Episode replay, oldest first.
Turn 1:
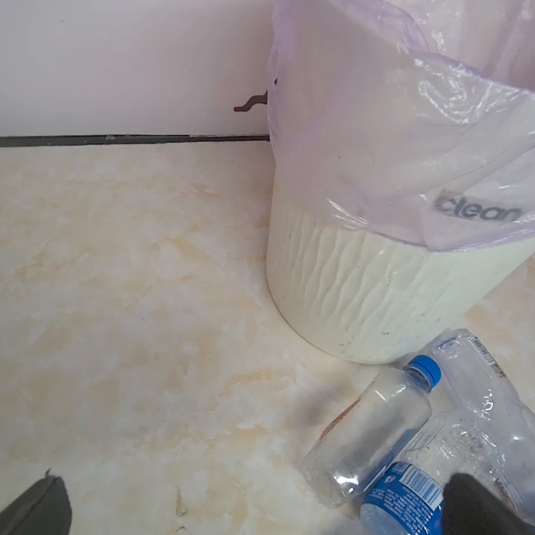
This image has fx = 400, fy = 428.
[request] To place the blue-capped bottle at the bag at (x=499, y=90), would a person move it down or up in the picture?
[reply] up
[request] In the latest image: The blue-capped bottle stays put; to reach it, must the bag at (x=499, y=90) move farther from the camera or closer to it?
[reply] farther
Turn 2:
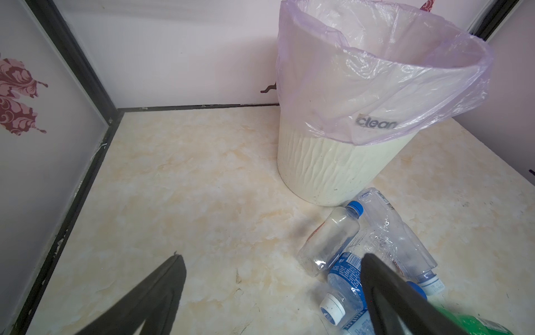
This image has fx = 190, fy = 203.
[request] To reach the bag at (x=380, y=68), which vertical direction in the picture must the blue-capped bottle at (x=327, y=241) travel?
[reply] up
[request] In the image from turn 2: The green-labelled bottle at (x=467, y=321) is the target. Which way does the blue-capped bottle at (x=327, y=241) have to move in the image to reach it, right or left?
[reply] right
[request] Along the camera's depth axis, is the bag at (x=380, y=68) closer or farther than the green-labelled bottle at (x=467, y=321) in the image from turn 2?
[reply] closer
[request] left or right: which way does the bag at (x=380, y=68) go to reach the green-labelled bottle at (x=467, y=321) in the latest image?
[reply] right
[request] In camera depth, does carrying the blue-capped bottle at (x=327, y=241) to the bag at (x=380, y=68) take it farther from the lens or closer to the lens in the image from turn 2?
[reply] closer
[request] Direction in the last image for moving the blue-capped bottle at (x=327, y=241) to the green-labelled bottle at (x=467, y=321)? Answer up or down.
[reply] down
